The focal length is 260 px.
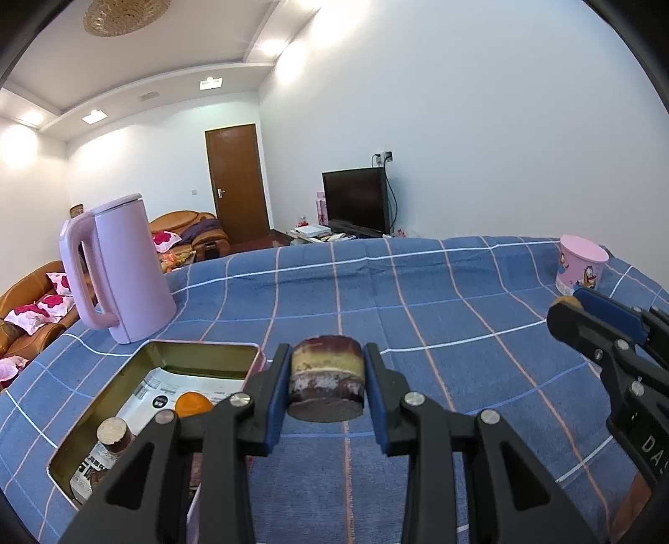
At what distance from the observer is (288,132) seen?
281.1cm

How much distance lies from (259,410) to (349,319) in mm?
250

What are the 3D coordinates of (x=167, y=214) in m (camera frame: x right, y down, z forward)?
(-2.416, -1.094, 3.229)

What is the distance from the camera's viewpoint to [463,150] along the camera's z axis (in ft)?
3.409

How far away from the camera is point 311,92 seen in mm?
2042

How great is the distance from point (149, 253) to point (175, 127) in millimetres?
4280

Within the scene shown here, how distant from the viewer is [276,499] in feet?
0.403

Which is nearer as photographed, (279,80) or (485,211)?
(485,211)

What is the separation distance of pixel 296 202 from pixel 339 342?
10.861 feet

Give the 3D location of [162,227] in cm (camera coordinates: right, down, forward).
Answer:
(-235.8, -84.3, 305.8)

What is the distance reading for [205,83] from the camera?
2.597 metres

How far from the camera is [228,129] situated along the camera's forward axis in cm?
347.4

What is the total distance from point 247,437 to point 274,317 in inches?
11.06

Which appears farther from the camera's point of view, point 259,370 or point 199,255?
point 199,255

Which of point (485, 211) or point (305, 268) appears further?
point (485, 211)

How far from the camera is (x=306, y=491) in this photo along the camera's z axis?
0.128 meters

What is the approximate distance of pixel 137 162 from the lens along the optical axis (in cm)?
287.4
